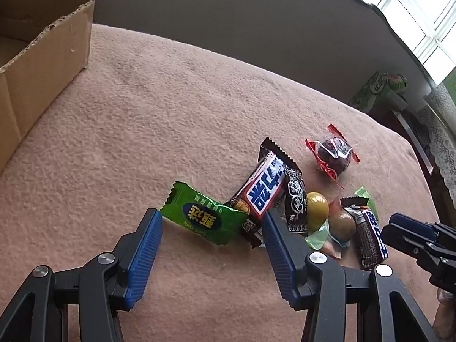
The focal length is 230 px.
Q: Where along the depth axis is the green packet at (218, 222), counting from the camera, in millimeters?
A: The camera is 128 millimeters from the green packet at (218, 222).
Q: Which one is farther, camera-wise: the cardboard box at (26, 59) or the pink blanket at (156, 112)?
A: Looks like the pink blanket.
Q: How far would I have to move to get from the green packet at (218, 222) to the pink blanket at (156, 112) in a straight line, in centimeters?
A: Around 9.5 centimeters.
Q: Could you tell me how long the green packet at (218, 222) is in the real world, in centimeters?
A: Roughly 4.6 centimeters at its longest.
